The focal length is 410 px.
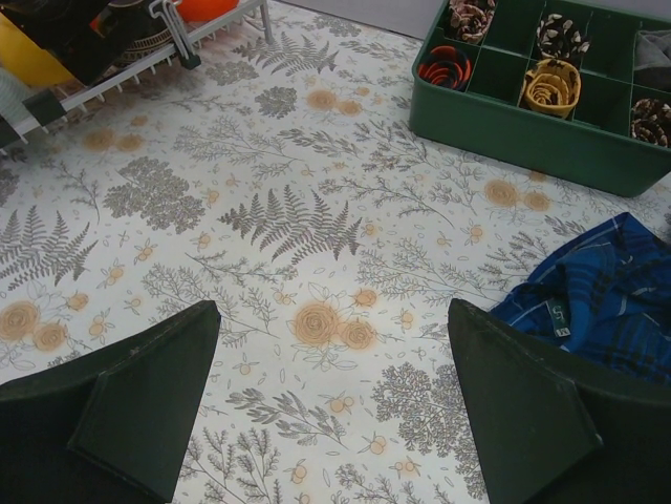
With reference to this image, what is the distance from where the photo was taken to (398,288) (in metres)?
0.415

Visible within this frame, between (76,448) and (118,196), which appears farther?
(118,196)

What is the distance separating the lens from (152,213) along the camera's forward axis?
456 mm

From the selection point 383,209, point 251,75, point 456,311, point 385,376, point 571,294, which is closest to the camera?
point 456,311

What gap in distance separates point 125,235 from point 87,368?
1.313 feet

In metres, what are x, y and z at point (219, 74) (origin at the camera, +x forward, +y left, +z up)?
(0.573, 0.163, 0.255)

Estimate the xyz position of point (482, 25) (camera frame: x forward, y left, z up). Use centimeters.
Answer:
(53.5, -19.3, 30.3)

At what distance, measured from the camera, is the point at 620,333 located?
0.350m

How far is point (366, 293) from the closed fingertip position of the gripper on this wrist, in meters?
0.265

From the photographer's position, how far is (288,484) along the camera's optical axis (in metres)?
0.329

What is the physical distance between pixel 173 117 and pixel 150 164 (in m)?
0.081

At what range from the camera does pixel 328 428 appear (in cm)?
35.0

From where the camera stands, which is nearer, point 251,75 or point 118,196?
point 118,196

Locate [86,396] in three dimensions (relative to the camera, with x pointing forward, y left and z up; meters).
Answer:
(0.072, 0.044, -0.025)

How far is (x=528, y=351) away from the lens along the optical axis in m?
0.094

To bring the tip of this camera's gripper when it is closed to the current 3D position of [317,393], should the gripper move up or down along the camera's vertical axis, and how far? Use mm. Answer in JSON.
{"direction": "down", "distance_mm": 102}

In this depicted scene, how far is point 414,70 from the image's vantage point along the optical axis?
0.452 m

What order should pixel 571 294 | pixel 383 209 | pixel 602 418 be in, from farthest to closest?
pixel 383 209 > pixel 571 294 > pixel 602 418

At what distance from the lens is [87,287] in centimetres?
41.1

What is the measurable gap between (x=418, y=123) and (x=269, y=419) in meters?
0.368

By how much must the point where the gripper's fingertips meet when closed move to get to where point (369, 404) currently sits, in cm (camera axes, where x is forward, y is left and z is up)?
(21.0, -3.1, -11.0)

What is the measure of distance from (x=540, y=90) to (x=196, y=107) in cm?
43.1

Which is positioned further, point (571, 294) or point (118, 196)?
point (118, 196)

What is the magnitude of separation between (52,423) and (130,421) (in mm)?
25

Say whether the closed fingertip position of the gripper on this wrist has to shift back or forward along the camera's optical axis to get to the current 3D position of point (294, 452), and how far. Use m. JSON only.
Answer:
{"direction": "forward", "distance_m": 0.192}

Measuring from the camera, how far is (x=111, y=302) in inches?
15.88

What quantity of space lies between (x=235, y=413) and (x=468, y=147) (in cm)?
39.1
